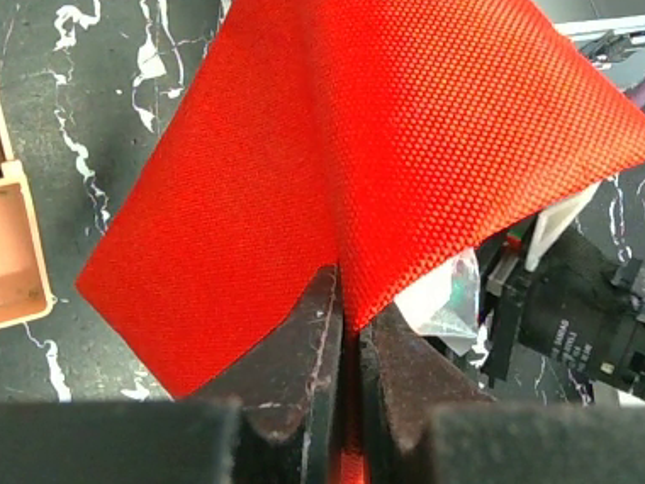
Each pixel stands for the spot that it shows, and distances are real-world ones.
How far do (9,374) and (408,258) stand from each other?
292 mm

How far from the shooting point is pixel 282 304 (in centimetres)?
15.1

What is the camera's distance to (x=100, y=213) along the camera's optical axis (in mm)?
350

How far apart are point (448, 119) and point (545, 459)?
0.091 metres

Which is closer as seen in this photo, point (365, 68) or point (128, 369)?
point (365, 68)

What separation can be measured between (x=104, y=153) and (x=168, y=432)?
33.4 centimetres

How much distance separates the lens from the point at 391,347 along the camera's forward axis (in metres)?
0.097

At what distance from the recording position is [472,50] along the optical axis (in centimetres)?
12.1

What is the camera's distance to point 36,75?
1.081ft

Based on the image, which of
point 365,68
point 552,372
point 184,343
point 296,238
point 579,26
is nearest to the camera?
point 365,68

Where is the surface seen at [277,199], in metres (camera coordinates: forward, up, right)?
(0.152, 0.010, -0.010)

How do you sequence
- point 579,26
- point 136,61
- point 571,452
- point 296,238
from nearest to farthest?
point 571,452, point 296,238, point 579,26, point 136,61

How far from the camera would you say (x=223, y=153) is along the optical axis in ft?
0.539

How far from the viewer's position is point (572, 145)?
11.2 cm

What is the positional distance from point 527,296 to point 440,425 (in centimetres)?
27.2

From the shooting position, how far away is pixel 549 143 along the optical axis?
4.43 inches

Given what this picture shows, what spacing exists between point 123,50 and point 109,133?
0.044 metres

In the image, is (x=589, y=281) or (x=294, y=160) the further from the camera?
(x=589, y=281)

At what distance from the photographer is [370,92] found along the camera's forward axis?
12.4 cm

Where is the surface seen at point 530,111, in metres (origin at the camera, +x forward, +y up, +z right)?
(0.115, 0.023, 0.037)

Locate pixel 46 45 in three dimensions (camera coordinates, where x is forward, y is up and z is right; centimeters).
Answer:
(33.0, 9.8, -13.6)

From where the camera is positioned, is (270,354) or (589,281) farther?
(589,281)

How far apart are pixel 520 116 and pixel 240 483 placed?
9.1 cm
